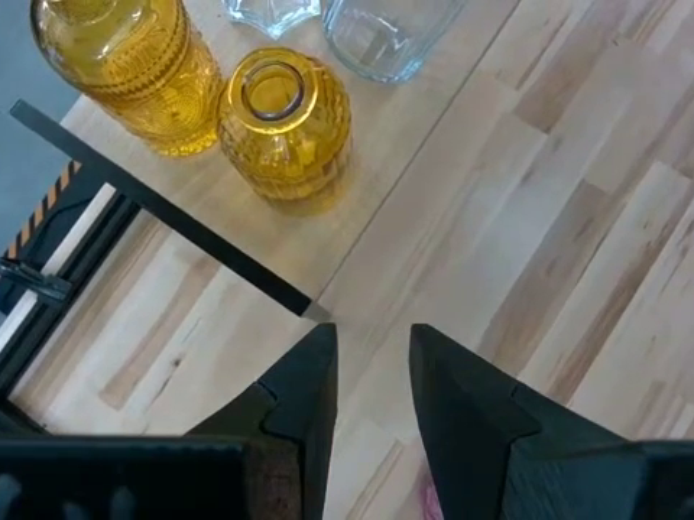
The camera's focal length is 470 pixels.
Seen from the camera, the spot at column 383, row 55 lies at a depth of 29 cm.
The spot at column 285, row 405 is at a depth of 7 cm.
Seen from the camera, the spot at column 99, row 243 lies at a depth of 41 cm.
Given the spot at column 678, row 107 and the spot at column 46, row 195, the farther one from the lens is the spot at column 46, row 195.
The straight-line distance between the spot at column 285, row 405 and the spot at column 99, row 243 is 41 cm.
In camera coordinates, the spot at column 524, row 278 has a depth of 41 cm.
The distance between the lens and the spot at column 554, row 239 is 41 cm.
